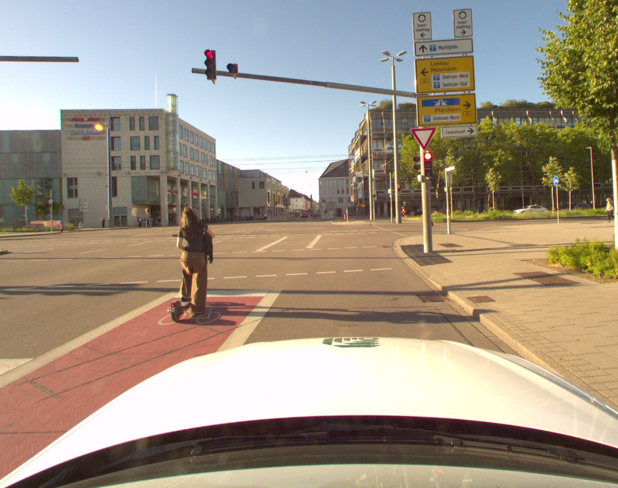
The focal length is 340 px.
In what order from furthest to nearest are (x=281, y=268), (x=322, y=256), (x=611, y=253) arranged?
(x=322, y=256) → (x=281, y=268) → (x=611, y=253)

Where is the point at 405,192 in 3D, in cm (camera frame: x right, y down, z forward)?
(1903, -971, 6374)

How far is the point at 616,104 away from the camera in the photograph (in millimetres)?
6314

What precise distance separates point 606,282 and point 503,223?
21.4m

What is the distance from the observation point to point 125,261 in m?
11.4

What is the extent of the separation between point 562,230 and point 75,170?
240ft

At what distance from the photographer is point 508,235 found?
48.3 feet

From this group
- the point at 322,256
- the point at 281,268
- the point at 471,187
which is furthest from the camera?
the point at 471,187

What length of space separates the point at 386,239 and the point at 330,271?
8383 mm

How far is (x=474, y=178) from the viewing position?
6303cm

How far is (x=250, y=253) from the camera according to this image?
12532mm

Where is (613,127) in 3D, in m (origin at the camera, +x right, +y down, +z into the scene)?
(6.47, -2.41, 6.36)

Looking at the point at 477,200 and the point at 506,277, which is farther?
the point at 477,200

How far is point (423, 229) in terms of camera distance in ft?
71.7

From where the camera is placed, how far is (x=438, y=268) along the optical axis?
8.01 m

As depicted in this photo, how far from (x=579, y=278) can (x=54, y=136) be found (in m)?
79.0

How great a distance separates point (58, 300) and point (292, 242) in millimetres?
10243

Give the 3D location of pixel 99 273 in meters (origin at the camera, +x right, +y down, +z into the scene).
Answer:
(-5.16, 0.69, 9.38)

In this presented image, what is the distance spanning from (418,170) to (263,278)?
5631cm

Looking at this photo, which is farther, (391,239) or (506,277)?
(391,239)

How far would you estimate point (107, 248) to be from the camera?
1660 cm

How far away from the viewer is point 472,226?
23331mm

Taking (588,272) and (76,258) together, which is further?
(76,258)
